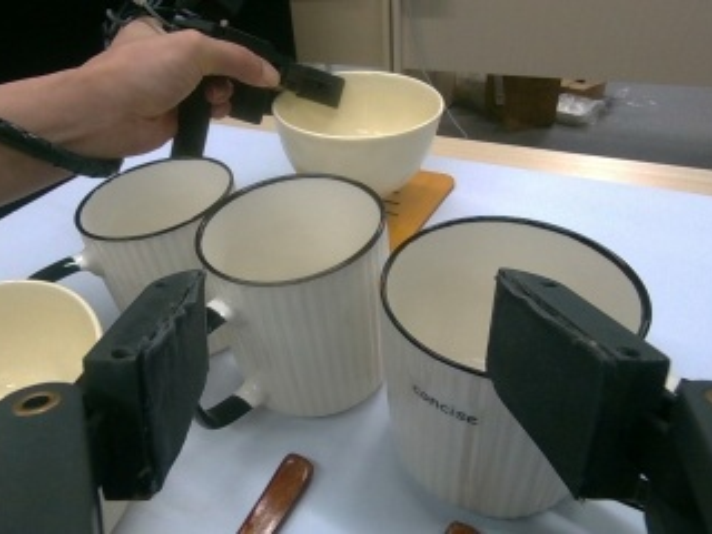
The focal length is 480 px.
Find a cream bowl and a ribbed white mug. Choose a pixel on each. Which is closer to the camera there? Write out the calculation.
Cream bowl: pixel (361, 139), depth ≈ 31.0 cm
Ribbed white mug: pixel (292, 236), depth ≈ 26.5 cm
Comparison: 26.5 < 31.0
Closer to the camera: ribbed white mug
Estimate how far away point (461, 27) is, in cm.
153.4
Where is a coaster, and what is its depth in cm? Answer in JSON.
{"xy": [410, 205], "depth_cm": 38.6}
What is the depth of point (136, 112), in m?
0.29
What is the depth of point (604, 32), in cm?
133.0
